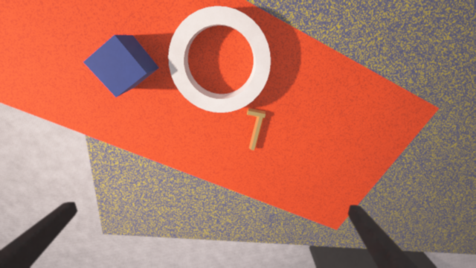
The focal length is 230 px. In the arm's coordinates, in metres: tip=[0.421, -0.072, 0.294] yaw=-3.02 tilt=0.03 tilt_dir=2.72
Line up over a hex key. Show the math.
Hex key: at (256, 126)
Where the gripper would land: (225, 92)
Error right in the picture ≈ 0.038 m
Error up in the picture ≈ -0.040 m
Picture right, in the arm's axes = (cos(yaw), sin(yaw)) = (cos(-3.02), sin(-3.02)) = (-0.993, -0.121)
Picture up, in the arm's axes = (-sin(yaw), cos(yaw)) = (0.121, -0.993)
Move = error right * picture right + error up * picture up = 0.038 * (-0.993, -0.121) + (-0.040) * (0.121, -0.993) = (-0.043, 0.035) m
New position = tip + move = (0.421, -0.072) + (-0.043, 0.035) = (0.378, -0.037) m
Distance to move = sqrt((-0.043)^2 + 0.035^2) = 0.055 m
Lined up before moving (within 0.02 m)? 0.055 >= 0.02, so no
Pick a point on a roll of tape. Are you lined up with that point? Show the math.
Roll of tape: at (182, 59)
Where the gripper would land: (225, 92)
Error right in the picture ≈ -0.044 m
Error up in the picture ≈ 0.041 m
Picture right, in the arm's axes = (cos(yaw), sin(yaw)) = (cos(-3.02), sin(-3.02)) = (-0.993, -0.121)
Picture up, in the arm's axes = (-sin(yaw), cos(yaw)) = (0.121, -0.993)
Move = error right * picture right + error up * picture up = -0.044 * (-0.993, -0.121) + 0.041 * (0.121, -0.993) = (0.049, -0.035) m
New position = tip + move = (0.421, -0.072) + (0.049, -0.035) = (0.470, -0.107) m
Distance to move = sqrt(0.049^2 + (-0.035)^2) = 0.060 m
Lined up (within 0.02 m)? 0.060 >= 0.02, so no
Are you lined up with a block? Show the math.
Block: at (121, 64)
Where the gripper would land: (225, 92)
Error right in the picture ≈ -0.100 m
Error up in the picture ≈ 0.036 m
Picture right, in the arm's axes = (cos(yaw), sin(yaw)) = (cos(-3.02), sin(-3.02)) = (-0.993, -0.121)
Picture up, in the arm's axes = (-sin(yaw), cos(yaw)) = (0.121, -0.993)
Move = error right * picture right + error up * picture up = -0.100 * (-0.993, -0.121) + 0.036 * (0.121, -0.993) = (0.104, -0.024) m
New position = tip + move = (0.421, -0.072) + (0.104, -0.024) = (0.525, -0.096) m
Distance to move = sqrt(0.104^2 + (-0.024)^2) = 0.107 m
Lined up (within 0.02 m)? 0.107 >= 0.02, so no
